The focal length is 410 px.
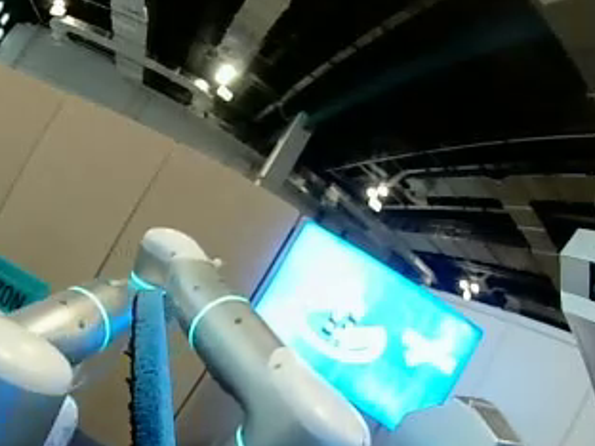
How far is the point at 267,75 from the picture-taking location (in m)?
6.166

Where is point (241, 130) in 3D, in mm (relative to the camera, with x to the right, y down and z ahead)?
(-900, -1636, 6963)

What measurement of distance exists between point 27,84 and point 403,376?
2.641 meters

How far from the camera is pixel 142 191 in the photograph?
6.903 ft

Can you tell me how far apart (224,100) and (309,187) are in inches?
82.99

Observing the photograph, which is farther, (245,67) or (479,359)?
(245,67)

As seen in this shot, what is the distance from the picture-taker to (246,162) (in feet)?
22.875

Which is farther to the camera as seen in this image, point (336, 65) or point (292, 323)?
point (336, 65)

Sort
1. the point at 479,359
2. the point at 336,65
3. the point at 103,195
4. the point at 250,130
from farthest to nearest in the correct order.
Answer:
the point at 250,130 → the point at 336,65 → the point at 103,195 → the point at 479,359

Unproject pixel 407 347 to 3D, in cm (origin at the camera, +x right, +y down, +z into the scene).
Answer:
(53.7, 54.2, 179.2)

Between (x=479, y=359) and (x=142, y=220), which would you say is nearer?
(x=479, y=359)

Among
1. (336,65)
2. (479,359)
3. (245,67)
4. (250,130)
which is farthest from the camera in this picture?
(250,130)

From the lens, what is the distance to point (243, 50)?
549.6cm

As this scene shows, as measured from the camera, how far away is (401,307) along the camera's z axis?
184.8 centimetres

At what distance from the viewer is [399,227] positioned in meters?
7.353

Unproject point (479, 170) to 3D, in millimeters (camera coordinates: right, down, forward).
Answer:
(2560, -846, 5204)

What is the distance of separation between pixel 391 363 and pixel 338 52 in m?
4.234

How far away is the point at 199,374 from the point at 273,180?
4.430 metres

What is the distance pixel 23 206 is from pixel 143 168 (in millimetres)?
734

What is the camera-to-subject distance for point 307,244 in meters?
2.039

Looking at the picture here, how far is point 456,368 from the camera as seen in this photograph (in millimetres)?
1684

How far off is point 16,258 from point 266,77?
518.0 cm

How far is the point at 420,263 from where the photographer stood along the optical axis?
7466mm
